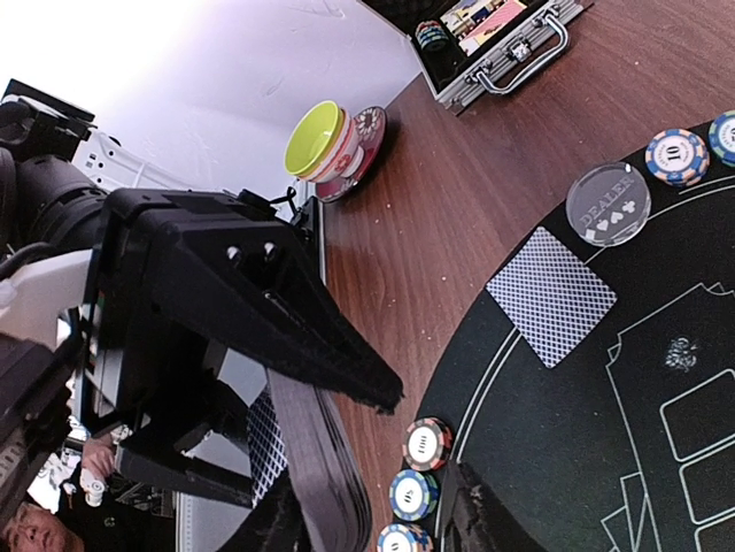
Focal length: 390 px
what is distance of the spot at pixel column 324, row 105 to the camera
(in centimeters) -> The depth of the spot at pixel column 324, row 105 is 48.7 cm.
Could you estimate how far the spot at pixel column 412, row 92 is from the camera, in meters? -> In this image, the depth of the spot at pixel column 412, row 92 is roughly 0.496 m.
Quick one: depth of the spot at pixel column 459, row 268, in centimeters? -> The spot at pixel column 459, row 268 is at a depth of 31.9 cm.
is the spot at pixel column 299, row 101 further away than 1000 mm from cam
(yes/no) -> no
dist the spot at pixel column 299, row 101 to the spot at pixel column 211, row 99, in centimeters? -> Taking depth into account, the spot at pixel column 299, row 101 and the spot at pixel column 211, row 99 are 14.8 cm apart.
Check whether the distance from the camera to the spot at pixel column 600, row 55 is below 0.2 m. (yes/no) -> no
